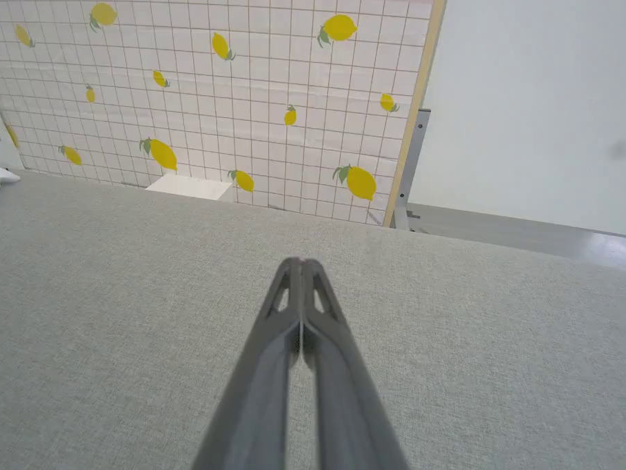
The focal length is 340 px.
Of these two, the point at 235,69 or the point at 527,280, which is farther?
the point at 235,69

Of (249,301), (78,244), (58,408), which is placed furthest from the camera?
(78,244)

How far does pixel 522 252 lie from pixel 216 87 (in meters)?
0.758

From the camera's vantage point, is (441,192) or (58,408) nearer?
(58,408)

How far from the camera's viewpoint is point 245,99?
843mm

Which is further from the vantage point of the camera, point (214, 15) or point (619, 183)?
point (619, 183)

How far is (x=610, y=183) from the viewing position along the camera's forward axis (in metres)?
0.957

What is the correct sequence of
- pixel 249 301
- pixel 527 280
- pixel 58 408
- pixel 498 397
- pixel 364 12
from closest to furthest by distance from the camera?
pixel 58 408
pixel 498 397
pixel 249 301
pixel 527 280
pixel 364 12

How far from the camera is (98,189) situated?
45.6 cm

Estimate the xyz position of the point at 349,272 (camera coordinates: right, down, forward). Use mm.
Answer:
(36, 37, 340)

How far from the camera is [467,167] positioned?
1.003 meters

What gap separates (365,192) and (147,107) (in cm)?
64.2

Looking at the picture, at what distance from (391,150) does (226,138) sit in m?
0.437

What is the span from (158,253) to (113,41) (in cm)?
78.6

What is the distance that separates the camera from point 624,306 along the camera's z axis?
1.166 feet

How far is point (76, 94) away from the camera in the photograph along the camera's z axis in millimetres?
911

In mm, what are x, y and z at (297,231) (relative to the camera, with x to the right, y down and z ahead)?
(-18, -4, 400)

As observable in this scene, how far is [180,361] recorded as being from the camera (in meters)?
0.233

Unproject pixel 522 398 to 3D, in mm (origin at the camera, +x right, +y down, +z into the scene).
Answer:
(148, 116, 245)

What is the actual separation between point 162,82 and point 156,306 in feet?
2.571

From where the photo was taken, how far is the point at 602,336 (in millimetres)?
310

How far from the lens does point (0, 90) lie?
0.940 meters

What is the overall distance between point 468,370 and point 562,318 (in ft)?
0.442
